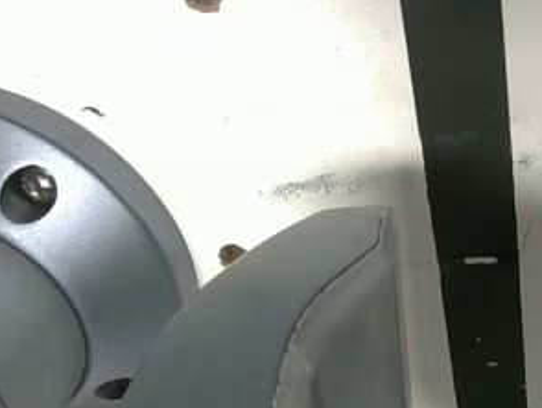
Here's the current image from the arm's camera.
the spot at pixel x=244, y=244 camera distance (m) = 0.188
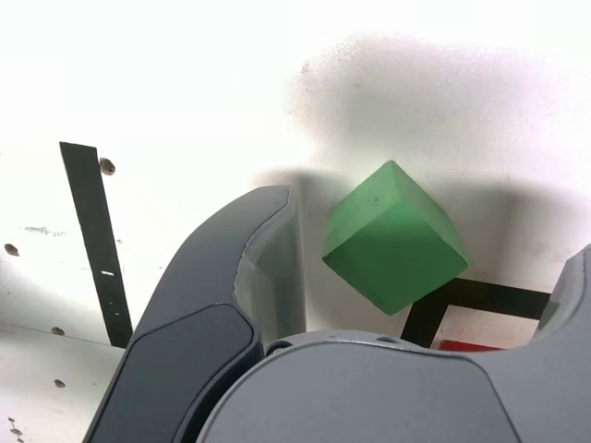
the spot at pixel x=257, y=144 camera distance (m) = 0.163
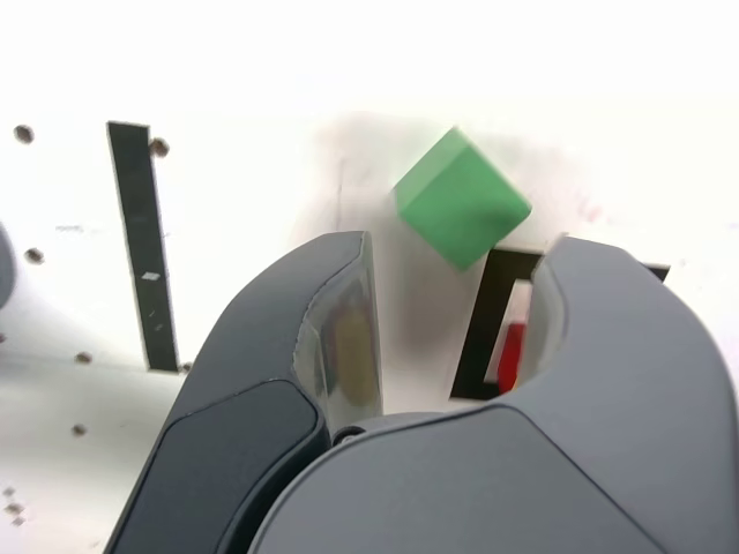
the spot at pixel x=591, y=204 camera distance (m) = 0.222
